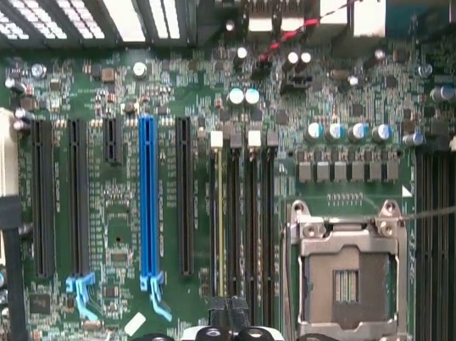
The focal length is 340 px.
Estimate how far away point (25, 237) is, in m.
0.20
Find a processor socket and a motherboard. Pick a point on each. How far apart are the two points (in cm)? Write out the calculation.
Processor socket: pixel (353, 256), depth ≈ 19.7 cm
Motherboard: pixel (183, 178), depth ≈ 19.1 cm
Gap across the image ≈ 11.0 cm
Depth gap = 19.7 - 19.1 = 0.6 cm
Total distance = sqrt(gap across the image^2 + depth gap^2) = sqrt(11.0^2 + 0.6^2) = 11.0 cm
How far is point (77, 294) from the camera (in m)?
0.18
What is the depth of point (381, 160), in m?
0.20
